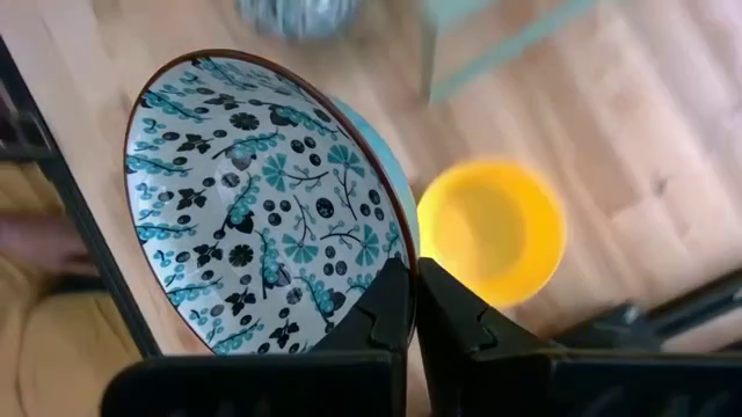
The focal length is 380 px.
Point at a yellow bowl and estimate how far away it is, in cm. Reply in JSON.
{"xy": [493, 229], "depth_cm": 34.0}
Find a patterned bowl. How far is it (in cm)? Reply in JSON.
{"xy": [271, 227], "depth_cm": 16.3}
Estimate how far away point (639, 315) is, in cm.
30.7
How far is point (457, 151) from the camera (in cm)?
34.4
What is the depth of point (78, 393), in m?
0.531
